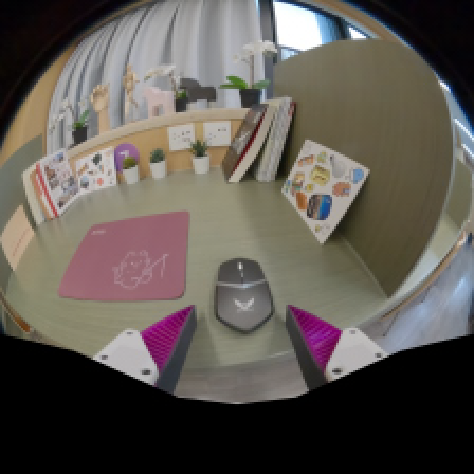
The dark mouse appears at a camera distance of 18.3 cm.
The true width of the dark mouse is 5.8 cm.
